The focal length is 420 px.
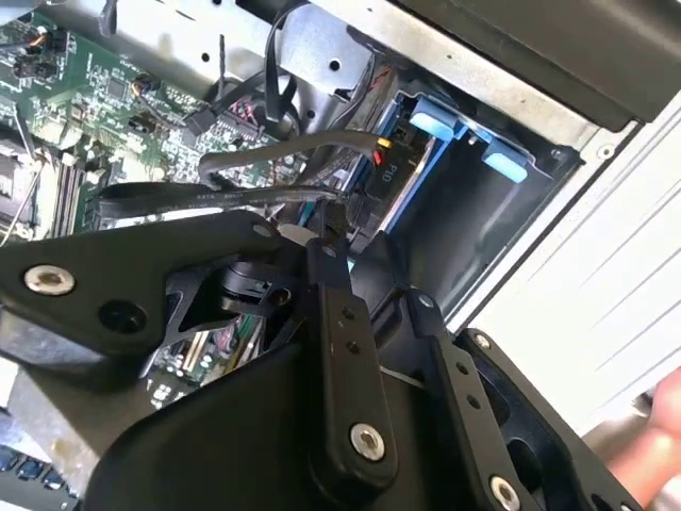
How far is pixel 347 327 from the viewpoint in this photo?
0.087m

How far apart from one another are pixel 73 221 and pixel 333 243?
279 mm

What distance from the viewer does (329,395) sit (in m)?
0.068

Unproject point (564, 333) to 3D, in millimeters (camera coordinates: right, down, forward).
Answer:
(205, 72, 380)

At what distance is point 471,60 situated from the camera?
0.427ft

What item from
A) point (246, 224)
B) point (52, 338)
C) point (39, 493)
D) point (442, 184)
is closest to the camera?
point (52, 338)

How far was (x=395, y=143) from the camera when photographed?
0.520ft

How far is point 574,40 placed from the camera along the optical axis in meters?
0.123

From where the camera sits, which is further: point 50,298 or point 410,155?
point 410,155

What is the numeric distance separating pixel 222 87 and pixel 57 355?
0.842ft

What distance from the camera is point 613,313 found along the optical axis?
0.364 meters

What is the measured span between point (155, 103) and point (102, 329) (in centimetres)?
28.0

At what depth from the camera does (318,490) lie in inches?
2.41

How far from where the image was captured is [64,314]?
62 millimetres

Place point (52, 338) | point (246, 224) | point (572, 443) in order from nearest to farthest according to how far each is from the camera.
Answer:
1. point (52, 338)
2. point (572, 443)
3. point (246, 224)

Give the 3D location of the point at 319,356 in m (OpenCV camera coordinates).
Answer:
(-0.004, 0.019, 0.078)

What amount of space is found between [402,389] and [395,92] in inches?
4.32

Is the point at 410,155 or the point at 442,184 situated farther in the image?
the point at 442,184

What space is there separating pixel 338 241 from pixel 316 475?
7.5 cm

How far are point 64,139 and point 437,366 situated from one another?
345mm

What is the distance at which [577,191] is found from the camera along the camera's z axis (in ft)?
0.485

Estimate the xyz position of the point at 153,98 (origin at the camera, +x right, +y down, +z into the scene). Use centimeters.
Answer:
(-13.2, -11.1, 29.7)

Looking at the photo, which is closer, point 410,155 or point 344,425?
point 344,425
